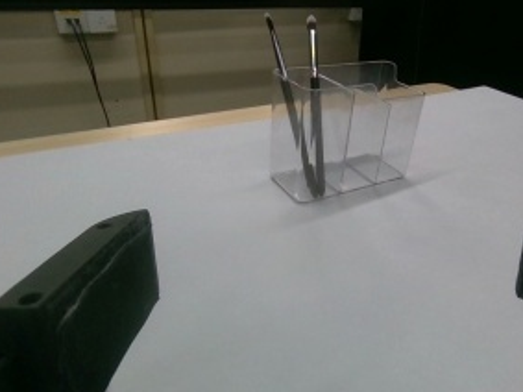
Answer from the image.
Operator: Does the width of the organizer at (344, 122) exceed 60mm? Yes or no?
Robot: Yes
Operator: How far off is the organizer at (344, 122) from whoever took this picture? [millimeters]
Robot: 322
